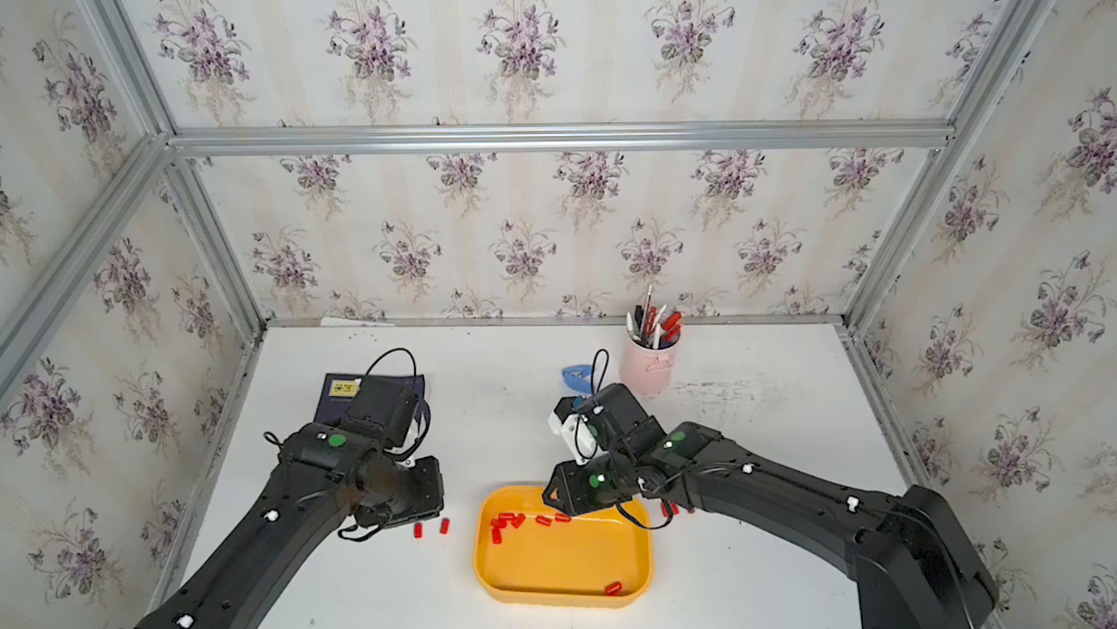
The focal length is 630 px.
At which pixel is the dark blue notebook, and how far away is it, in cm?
(338, 389), 109.6 cm
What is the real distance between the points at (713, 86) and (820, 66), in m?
0.15
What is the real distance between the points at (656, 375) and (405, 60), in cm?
61.6
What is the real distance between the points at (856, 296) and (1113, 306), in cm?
47.6
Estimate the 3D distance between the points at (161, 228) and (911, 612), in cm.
109.6
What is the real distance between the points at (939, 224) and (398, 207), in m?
0.90
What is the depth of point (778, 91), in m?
0.95
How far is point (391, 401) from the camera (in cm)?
65.1
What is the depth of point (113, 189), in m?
0.84
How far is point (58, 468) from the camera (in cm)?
76.9
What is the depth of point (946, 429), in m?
1.04
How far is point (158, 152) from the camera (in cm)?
90.8
